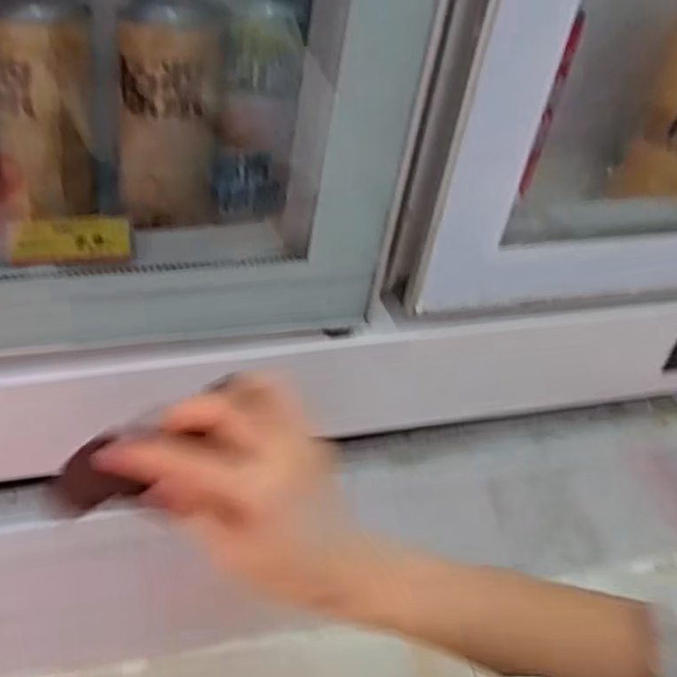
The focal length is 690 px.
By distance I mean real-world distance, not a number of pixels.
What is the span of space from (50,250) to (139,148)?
0.115m

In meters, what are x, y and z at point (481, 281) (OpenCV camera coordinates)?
(0.091, -0.040, 0.505)

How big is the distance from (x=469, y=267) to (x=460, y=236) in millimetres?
27

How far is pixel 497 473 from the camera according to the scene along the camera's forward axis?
69.5 centimetres

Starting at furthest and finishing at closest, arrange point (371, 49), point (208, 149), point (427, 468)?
1. point (427, 468)
2. point (208, 149)
3. point (371, 49)

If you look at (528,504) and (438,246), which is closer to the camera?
(438,246)

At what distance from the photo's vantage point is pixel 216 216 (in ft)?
1.856

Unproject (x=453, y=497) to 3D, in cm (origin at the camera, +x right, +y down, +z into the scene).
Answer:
(9.8, 14.5, 68.0)

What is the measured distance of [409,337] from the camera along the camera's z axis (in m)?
0.524

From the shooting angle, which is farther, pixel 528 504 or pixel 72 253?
pixel 528 504

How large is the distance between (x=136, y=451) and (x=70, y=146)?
281mm

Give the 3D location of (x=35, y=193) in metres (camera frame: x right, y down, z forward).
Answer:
(-0.232, -0.112, 0.492)

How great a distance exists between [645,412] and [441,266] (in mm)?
339

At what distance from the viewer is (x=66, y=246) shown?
0.442 meters

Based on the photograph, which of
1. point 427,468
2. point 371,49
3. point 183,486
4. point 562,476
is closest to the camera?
point 183,486

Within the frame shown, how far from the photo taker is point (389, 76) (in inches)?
15.53

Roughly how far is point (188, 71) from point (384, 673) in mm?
551

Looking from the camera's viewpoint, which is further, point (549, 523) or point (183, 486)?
point (549, 523)

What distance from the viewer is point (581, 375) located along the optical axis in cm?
63.4

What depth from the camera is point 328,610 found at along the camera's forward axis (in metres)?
0.358

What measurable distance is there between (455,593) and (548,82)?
0.945 ft

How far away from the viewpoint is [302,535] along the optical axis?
0.355 m

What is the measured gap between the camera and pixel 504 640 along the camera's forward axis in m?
0.348
